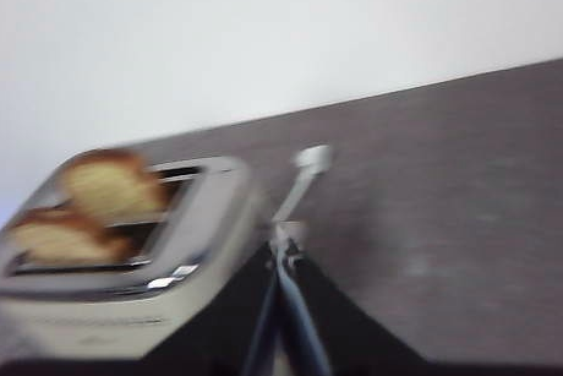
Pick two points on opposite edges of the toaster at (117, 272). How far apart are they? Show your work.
Real size ≈ 23.9 cm
Edge pixels: (6, 315), (267, 215)
Size in the image = √((267 − 6)² + (315 − 215)²) = 280 px
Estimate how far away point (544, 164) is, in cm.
58.5
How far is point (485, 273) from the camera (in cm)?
50.5
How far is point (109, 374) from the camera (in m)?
0.056
